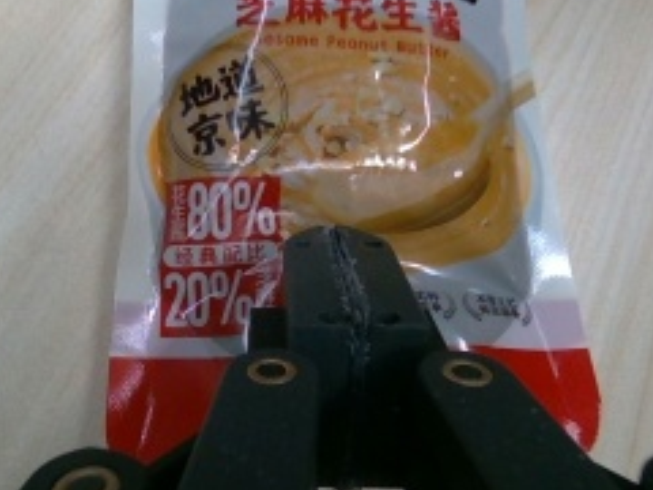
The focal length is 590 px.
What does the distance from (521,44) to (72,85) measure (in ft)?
0.338

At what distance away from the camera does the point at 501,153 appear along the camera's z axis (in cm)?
12.9

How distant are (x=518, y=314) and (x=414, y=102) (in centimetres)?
4.9

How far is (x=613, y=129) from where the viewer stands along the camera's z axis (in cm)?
14.9

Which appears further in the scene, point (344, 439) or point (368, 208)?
point (368, 208)

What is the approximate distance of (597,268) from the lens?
5.50 inches

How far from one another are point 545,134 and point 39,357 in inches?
4.82

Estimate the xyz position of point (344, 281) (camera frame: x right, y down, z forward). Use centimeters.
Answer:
(0.2, 0.5, 8.2)

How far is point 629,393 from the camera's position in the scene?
13.5 cm

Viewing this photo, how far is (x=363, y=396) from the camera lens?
0.246ft

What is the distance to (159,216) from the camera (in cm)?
11.4

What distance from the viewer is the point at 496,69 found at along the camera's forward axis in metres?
0.129

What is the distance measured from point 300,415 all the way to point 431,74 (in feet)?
0.268

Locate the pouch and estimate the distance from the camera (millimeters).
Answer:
(344, 88), 115 millimeters

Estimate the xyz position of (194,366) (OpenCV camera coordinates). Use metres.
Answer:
(-0.023, 0.021, 0.103)

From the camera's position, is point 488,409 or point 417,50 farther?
point 417,50

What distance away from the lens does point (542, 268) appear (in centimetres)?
13.5

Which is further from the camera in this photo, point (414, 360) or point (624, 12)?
point (624, 12)
